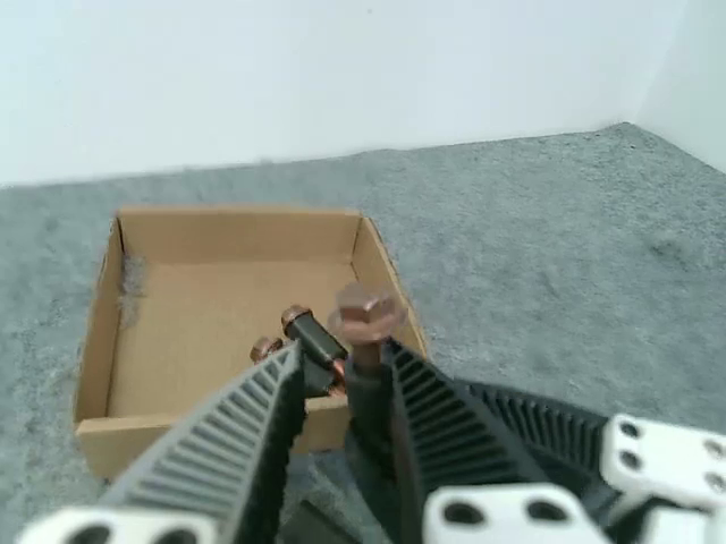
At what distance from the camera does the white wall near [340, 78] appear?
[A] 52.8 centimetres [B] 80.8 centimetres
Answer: [A]
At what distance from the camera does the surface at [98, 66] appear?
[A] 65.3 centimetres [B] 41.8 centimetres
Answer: [B]
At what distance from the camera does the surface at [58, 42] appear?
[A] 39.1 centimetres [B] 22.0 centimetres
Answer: [A]
